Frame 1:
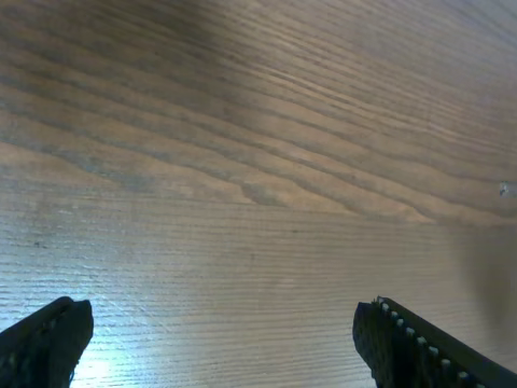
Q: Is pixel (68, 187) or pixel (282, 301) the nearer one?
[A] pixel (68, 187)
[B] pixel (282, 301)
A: A
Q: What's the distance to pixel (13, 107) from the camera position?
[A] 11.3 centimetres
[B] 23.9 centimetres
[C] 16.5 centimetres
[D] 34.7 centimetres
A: C
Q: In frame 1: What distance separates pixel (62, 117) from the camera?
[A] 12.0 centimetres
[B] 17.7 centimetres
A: B
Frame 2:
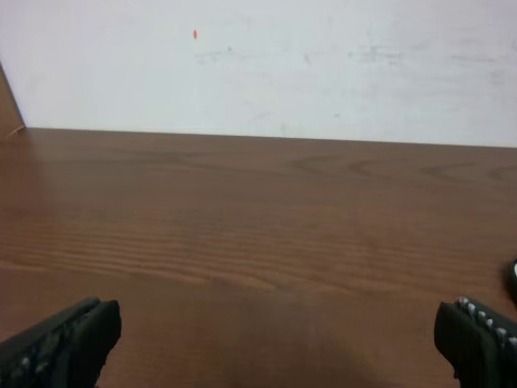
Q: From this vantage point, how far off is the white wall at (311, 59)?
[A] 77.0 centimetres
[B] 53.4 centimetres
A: B
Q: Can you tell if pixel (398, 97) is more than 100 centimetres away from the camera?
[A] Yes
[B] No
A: B
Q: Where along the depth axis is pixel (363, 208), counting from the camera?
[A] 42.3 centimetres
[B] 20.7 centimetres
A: A
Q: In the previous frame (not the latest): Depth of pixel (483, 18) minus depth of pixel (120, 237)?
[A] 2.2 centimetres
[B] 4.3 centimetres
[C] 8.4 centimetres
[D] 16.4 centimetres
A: D
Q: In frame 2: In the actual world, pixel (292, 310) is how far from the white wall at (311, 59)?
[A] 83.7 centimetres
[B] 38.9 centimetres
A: B
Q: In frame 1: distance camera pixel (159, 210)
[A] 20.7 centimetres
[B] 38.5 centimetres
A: A
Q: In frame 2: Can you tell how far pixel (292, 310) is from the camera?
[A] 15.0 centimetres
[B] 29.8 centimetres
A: B
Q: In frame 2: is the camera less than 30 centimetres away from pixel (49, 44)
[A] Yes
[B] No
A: B
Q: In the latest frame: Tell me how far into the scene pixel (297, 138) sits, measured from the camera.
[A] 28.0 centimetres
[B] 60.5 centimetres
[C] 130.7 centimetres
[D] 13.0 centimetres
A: B
